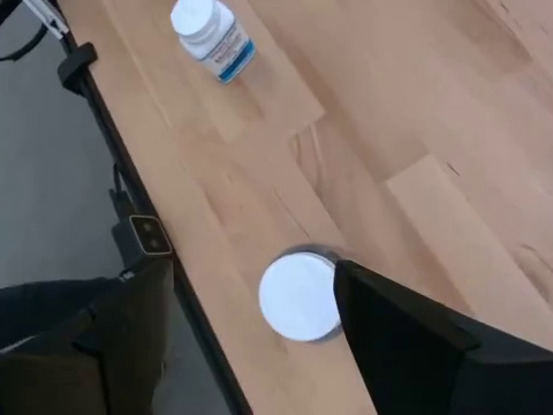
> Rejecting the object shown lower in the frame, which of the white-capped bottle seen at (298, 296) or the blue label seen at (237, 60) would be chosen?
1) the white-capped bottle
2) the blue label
2
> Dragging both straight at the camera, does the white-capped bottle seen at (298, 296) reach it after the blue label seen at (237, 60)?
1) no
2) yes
1
